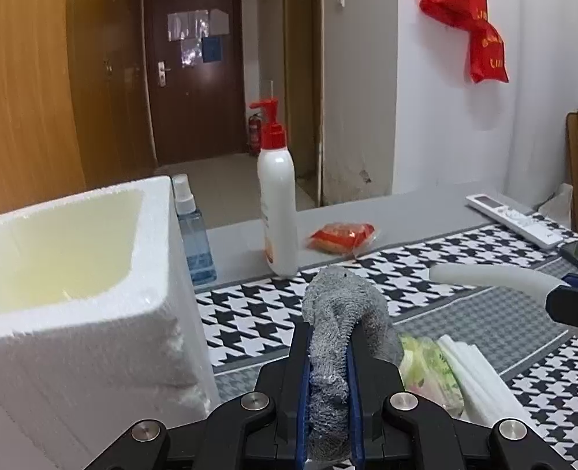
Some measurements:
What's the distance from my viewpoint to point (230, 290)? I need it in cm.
40.0 cm, roughly.
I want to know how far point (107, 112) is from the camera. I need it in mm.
1637 mm.
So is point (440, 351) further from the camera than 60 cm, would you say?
no
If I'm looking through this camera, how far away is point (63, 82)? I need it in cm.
About 103.1 cm from the camera.
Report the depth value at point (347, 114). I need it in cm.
Close to 178.2 cm.
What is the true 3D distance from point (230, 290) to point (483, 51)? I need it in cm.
About 150.0 cm.
